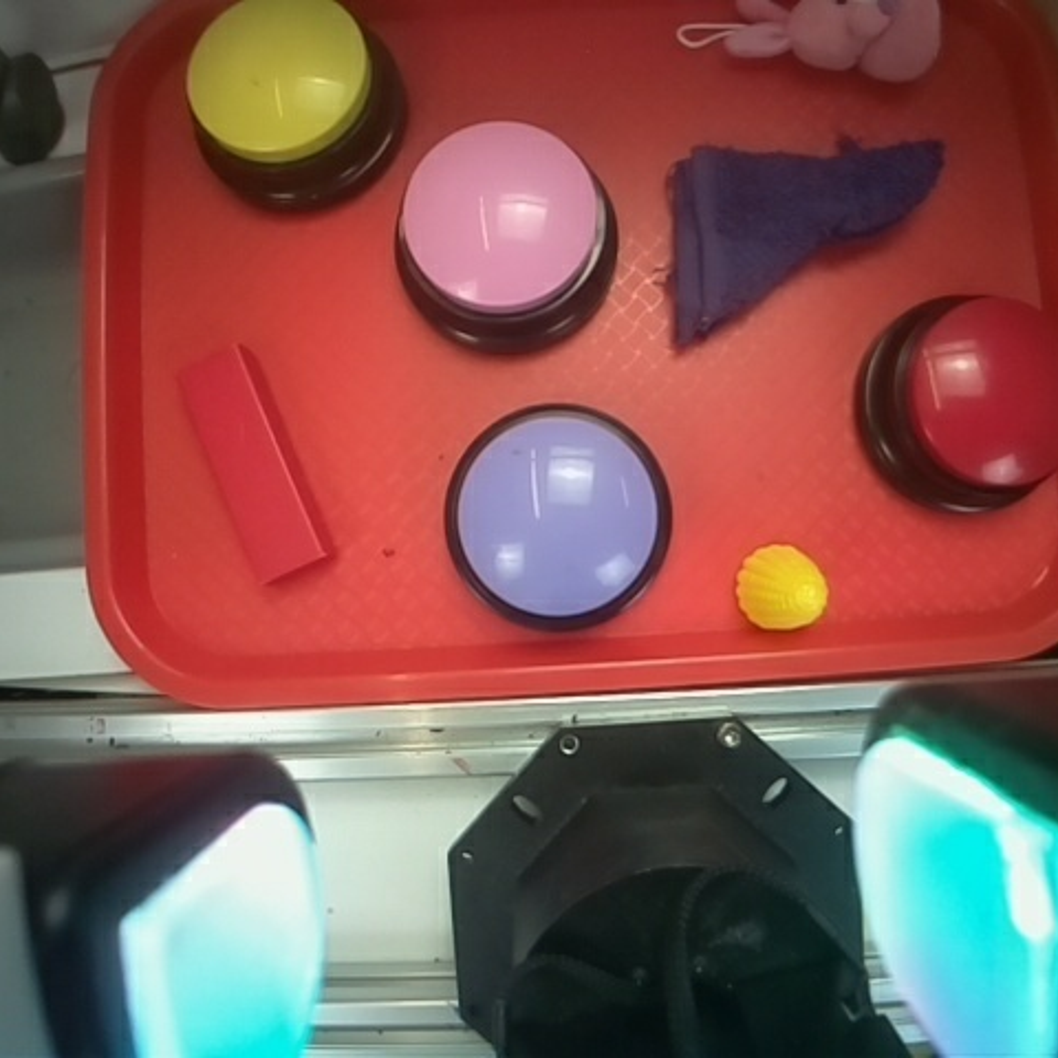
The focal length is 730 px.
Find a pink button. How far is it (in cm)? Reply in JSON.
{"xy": [503, 221], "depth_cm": 26.8}
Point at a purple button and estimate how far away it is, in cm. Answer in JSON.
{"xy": [560, 514], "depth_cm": 26.1}
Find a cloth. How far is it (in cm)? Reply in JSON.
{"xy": [776, 221], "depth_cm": 28.1}
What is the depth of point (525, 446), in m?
0.263
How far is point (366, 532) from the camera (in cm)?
29.3
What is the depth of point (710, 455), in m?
0.295
